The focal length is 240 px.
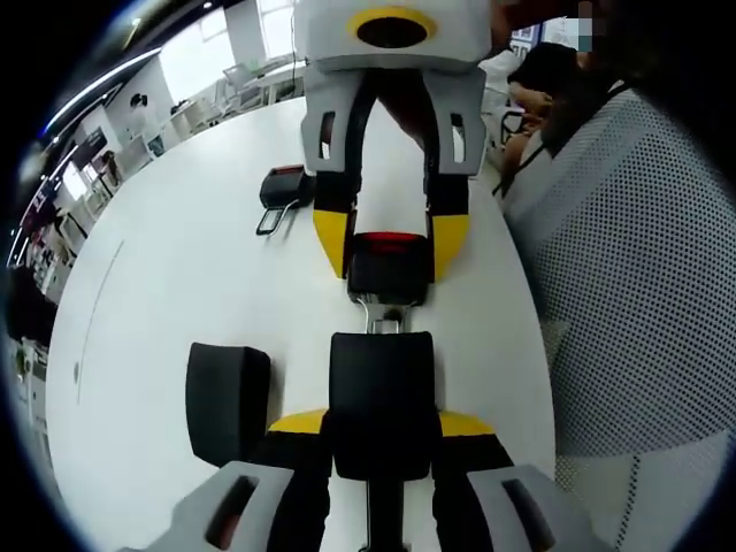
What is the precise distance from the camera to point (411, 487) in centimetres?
10.5

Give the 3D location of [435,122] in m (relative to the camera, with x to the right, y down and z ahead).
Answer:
(0.030, -0.090, 0.104)

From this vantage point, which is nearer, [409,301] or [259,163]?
[409,301]

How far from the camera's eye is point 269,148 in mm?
287

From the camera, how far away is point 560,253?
160 mm

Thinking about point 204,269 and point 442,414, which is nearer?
point 442,414

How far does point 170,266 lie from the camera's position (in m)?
0.190

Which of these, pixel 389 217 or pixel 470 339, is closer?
pixel 470 339

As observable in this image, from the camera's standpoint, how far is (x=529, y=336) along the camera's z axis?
14.5cm

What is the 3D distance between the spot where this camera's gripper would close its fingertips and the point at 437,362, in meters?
0.044

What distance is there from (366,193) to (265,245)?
4.08 inches

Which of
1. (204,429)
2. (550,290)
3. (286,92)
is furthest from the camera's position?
(286,92)

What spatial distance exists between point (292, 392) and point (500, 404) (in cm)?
12.8

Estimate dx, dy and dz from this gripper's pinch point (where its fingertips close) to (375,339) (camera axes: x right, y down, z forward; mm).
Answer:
(-5, -36, -1)

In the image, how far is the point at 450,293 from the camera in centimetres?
16.3

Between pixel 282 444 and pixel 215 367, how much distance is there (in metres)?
0.071

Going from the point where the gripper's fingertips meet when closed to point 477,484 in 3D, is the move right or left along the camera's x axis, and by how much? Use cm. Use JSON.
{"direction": "right", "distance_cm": 2.3}

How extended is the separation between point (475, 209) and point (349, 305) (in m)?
0.143

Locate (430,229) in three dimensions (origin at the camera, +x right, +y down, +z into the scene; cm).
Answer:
(3.1, -3.8, 14.2)

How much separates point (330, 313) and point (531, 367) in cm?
14.1

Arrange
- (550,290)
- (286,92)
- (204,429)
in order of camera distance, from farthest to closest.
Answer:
(286,92) → (550,290) → (204,429)

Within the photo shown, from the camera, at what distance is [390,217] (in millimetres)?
198

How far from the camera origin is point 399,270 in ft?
0.487

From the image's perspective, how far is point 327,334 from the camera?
0.500ft

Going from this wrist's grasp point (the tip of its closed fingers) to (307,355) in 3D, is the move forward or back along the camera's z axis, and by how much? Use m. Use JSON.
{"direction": "forward", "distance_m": 0.030}

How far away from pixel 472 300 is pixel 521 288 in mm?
45

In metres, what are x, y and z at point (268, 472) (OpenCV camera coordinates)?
(-0.032, 0.052, 0.051)
